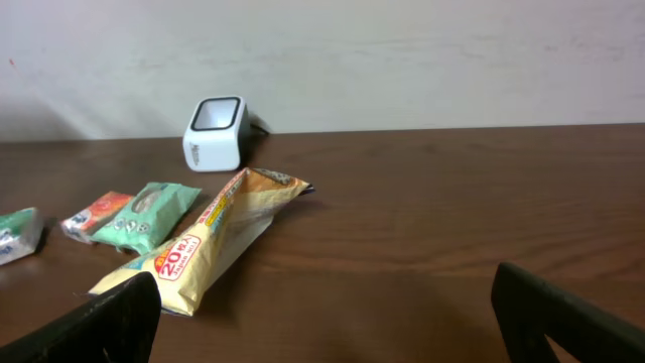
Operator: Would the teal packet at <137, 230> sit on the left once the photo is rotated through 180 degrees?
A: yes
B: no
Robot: B: no
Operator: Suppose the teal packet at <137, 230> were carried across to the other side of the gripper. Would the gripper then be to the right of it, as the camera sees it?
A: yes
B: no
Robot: B: no
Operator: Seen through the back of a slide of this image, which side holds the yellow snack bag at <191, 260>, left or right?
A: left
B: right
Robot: B: right
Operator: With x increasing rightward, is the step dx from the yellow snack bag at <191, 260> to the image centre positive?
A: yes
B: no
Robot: A: yes
